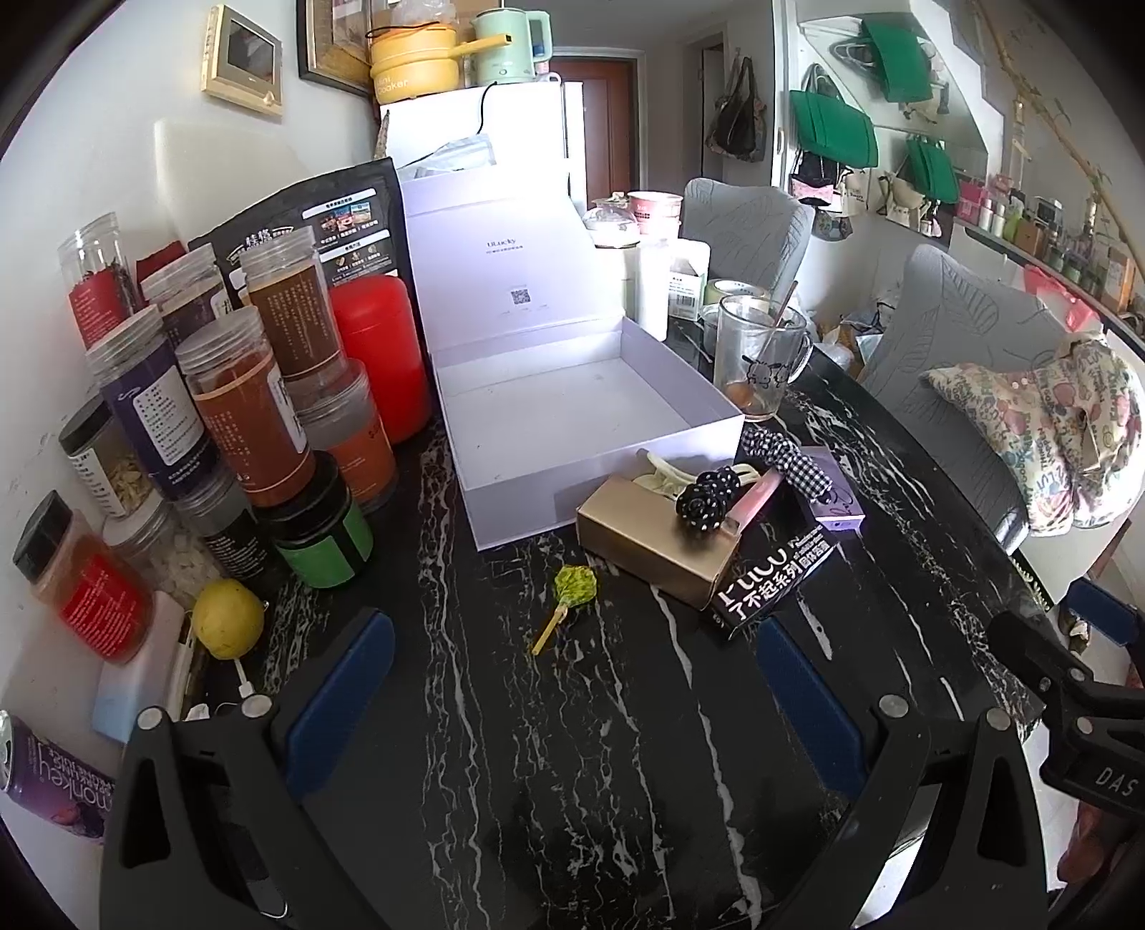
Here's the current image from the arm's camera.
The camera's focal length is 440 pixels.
Planning a pinch grasp on the gold box near (634, 528): how wide is it?
A: 0.034 m B: 0.053 m
B
Whats the length of the gold box near (634, 528)
A: 0.100 m B: 0.054 m
A
Which one is more distant from the lens: the white box near (554, 392) or the gold box near (634, 528)?
A: the white box B: the gold box
A
